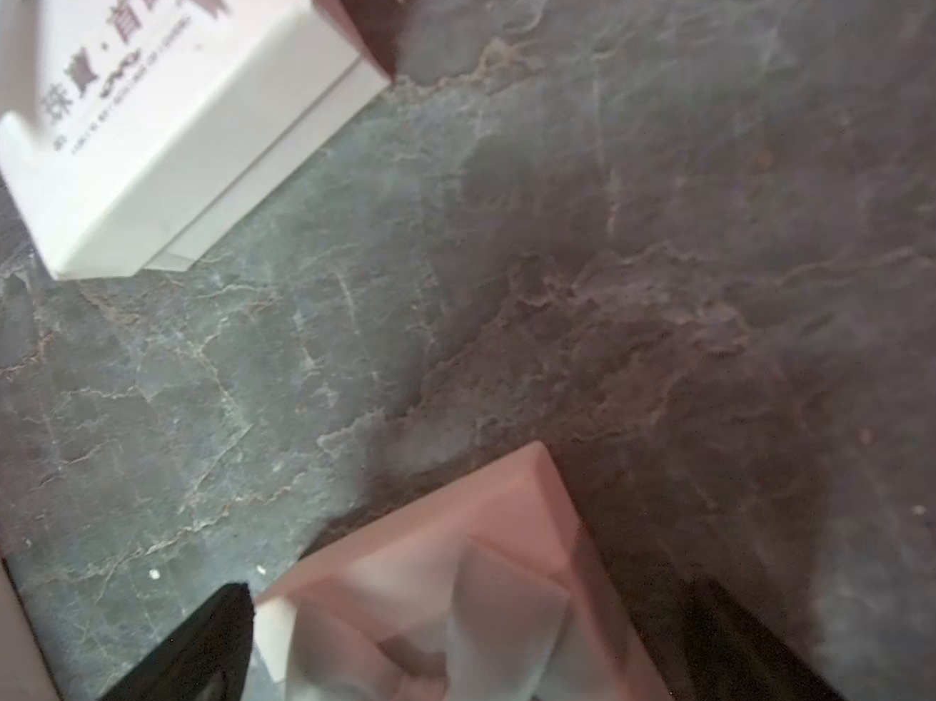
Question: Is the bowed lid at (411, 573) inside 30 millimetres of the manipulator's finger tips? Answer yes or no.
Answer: Yes.

